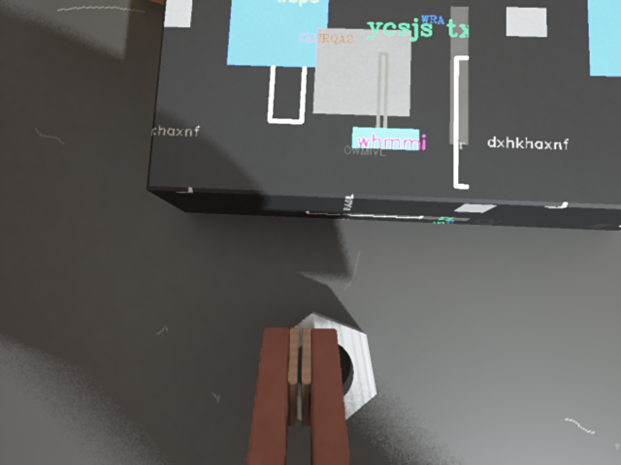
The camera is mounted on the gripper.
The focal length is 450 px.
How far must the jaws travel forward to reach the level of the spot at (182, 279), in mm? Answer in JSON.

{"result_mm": 29}

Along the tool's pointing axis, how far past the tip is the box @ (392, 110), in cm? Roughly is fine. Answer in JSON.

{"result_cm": 2}

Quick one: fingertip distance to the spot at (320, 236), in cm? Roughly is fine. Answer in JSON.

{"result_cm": 4}

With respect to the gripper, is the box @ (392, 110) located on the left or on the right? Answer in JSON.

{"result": "right"}

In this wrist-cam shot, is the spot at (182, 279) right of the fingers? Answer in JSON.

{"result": false}

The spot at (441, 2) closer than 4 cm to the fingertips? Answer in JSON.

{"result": false}

